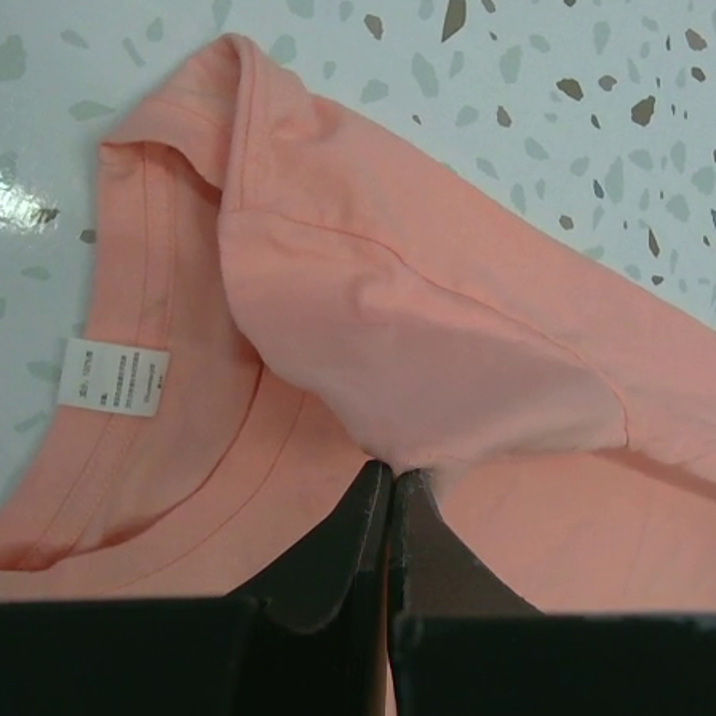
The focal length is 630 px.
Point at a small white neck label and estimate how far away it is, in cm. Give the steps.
Pixel: (107, 377)
Endpoints: (107, 411), (118, 346)
Apparent size = √((118 − 107)² + (411 − 346)²) = 66 px
Actual size ≈ 2.4 cm
Depth = focal length × actual size ÷ apparent size = 630 × 2.4 ÷ 66 = 22.9 cm
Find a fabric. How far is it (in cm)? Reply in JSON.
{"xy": [627, 462], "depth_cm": 36.8}
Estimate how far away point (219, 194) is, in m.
0.248
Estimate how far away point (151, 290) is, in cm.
23.7
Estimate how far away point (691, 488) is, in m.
0.400
